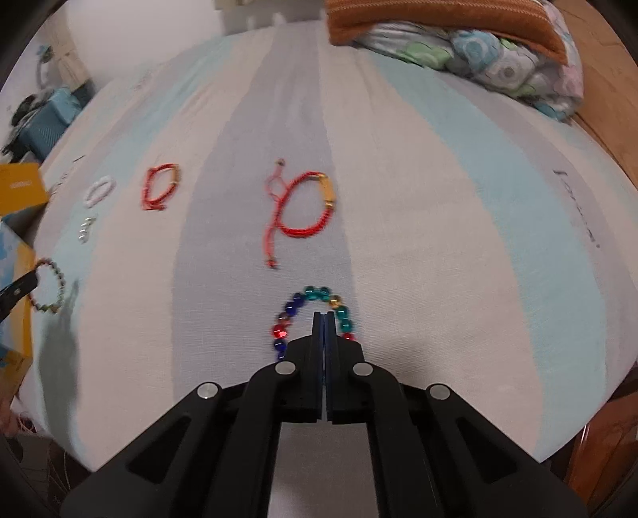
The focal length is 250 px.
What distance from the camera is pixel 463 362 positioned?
0.149 metres

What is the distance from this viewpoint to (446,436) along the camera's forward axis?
44 mm

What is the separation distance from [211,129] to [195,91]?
0.266m

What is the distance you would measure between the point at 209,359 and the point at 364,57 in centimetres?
70.9

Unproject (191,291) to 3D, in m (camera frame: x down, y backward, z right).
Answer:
(0.026, -0.179, -0.110)

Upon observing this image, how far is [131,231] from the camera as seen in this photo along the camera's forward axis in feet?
0.688

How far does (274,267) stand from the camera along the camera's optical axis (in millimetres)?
188

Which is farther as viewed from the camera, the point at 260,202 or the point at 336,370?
the point at 260,202

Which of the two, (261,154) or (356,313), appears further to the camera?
(261,154)

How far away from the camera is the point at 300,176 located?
229 millimetres

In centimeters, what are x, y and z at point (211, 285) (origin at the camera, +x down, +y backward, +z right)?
(2.0, -18.2, -9.2)

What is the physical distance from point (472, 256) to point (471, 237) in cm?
1.9

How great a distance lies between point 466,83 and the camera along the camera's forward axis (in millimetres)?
423

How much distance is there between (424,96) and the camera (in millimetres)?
347

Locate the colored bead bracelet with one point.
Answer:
[291, 309]

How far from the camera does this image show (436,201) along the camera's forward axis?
0.706 ft

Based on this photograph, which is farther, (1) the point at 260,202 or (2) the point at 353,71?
(2) the point at 353,71

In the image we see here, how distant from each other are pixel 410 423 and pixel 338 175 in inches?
8.68
